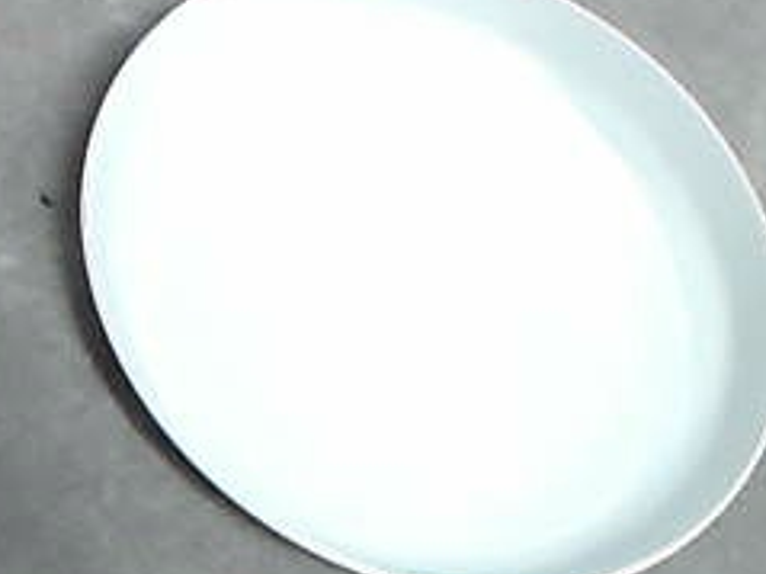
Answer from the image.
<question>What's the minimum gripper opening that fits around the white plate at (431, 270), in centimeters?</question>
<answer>About 18.8 centimeters</answer>
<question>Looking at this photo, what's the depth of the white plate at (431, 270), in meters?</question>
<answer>About 0.379 meters</answer>
